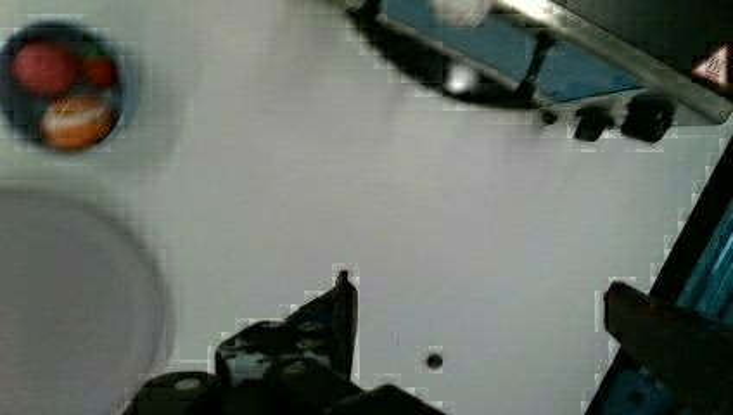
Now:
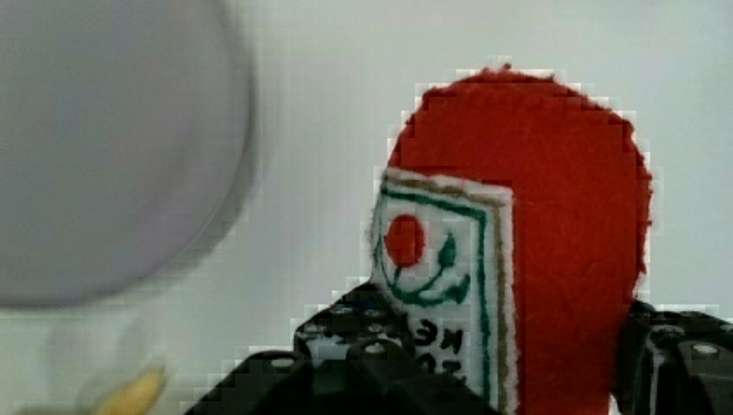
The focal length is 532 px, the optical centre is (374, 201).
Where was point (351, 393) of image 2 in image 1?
on the gripper
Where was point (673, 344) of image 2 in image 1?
on the gripper
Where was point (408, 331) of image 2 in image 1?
on the gripper
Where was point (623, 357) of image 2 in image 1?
on the gripper
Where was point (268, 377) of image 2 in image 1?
on the gripper
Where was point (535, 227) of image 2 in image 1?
out of view
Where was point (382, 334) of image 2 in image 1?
on the gripper
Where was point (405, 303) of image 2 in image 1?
moved
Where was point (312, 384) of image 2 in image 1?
on the gripper
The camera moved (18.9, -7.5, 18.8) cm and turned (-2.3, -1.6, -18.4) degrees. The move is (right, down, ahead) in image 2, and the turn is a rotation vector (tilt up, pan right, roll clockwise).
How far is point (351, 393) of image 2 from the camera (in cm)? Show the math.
Match in image 1: it moves with the camera, so can't triangulate
Estimated depth: about 10.3 cm
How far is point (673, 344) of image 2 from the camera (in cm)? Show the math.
Match in image 1: it moves with the camera, so can't triangulate
Estimated depth: about 11.6 cm
